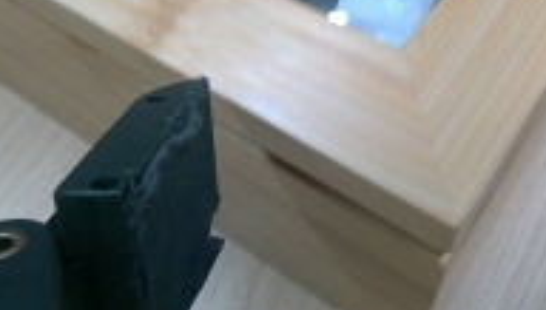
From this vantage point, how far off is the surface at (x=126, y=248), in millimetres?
75 millimetres

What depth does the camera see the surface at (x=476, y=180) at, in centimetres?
9.1 centimetres

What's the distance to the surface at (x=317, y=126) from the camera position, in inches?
3.9 inches

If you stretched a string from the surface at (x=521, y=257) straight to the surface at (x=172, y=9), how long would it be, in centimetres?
12.0 centimetres

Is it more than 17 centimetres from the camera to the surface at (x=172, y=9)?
Nope

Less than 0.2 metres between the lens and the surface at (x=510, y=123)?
Yep

